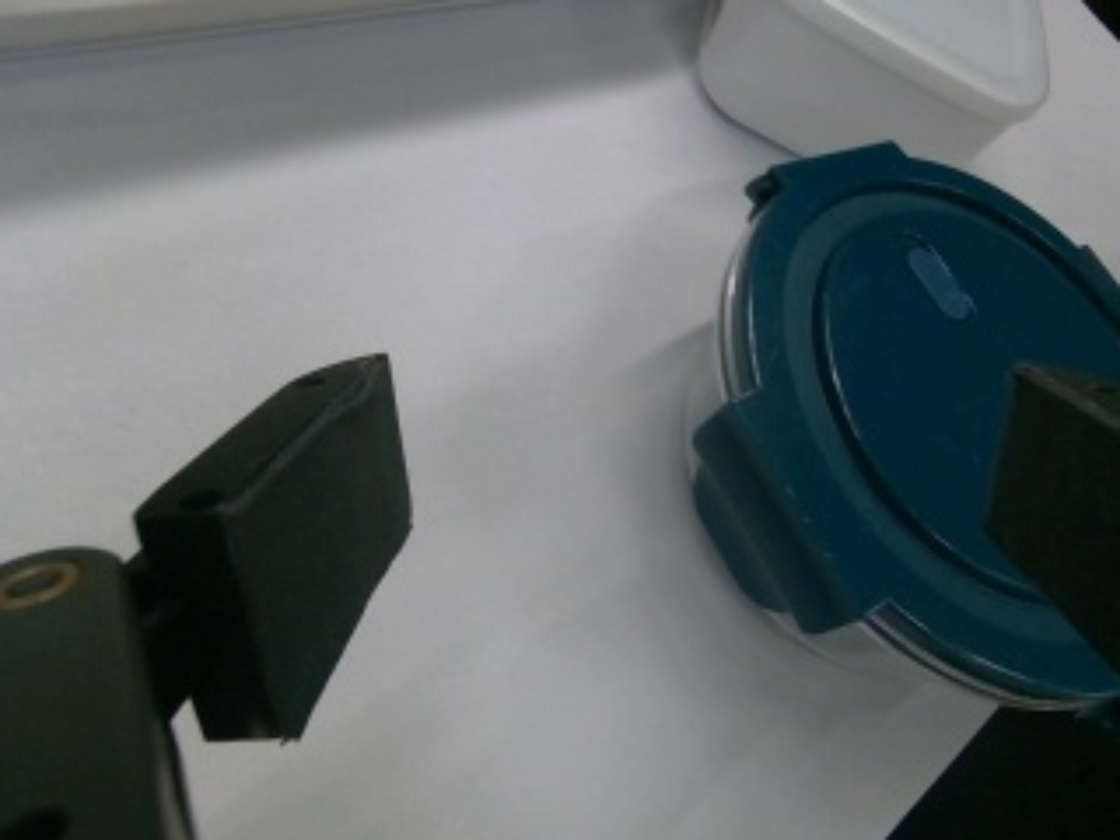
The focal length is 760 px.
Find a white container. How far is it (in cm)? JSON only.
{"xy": [841, 75], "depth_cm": 26.7}
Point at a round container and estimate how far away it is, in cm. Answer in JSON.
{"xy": [908, 285], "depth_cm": 18.9}
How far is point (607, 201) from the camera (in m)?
0.260
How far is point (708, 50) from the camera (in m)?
0.290
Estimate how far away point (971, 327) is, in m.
0.191
